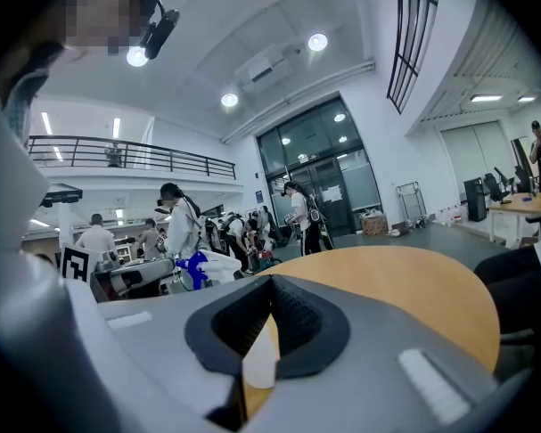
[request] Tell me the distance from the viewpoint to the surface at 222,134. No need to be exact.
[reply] It's about 3.9 m away.
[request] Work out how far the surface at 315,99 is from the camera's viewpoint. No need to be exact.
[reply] It's about 2.7 m away.
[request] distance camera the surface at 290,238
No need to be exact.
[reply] 3.4 m or so.
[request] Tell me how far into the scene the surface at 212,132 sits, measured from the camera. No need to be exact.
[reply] Close to 3.6 m.
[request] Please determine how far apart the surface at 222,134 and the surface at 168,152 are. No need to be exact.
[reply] I'd say 1.9 m.
